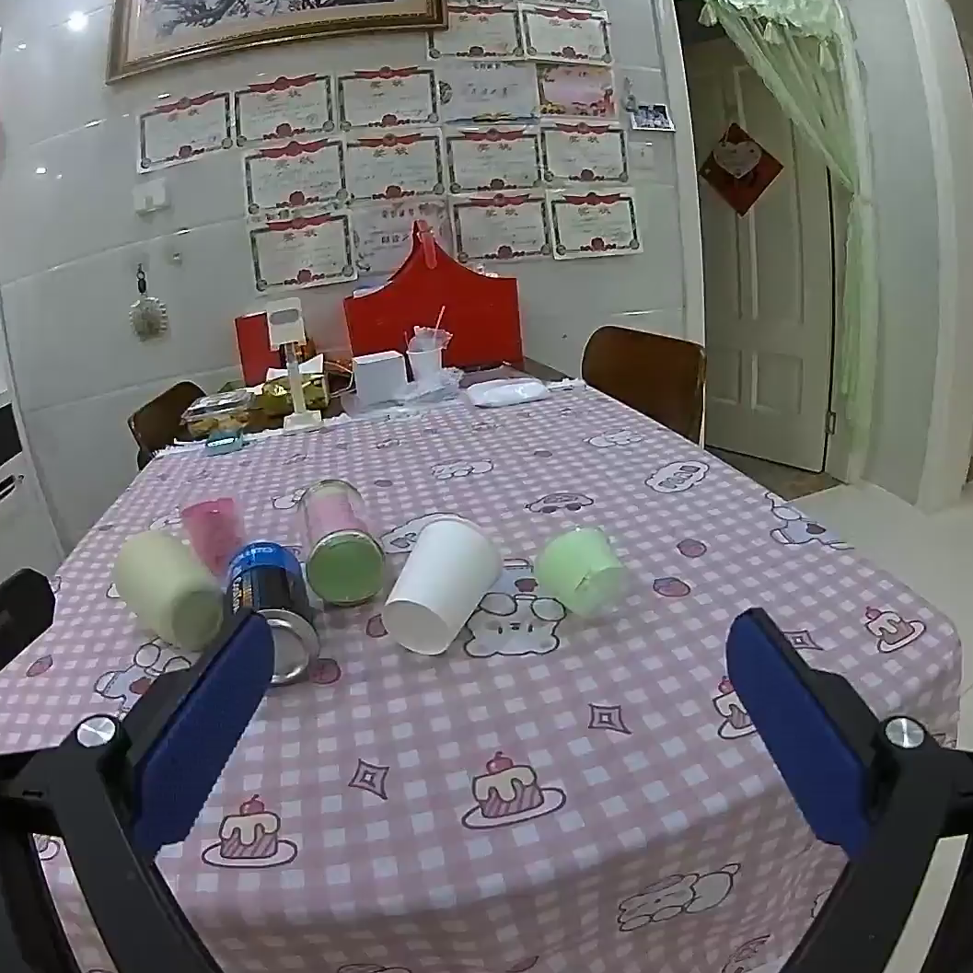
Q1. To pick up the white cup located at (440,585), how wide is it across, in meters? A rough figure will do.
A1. My estimate is 0.06 meters.

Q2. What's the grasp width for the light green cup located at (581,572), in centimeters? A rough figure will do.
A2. Maybe 6 centimeters.

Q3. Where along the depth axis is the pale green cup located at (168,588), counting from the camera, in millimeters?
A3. Roughly 370 millimeters from the viewpoint.

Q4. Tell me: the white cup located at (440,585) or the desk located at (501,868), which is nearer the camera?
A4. Going with the desk.

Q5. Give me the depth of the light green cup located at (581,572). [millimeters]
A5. Roughly 391 millimeters from the viewpoint.

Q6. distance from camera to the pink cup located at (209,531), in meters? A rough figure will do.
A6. Around 0.49 meters.

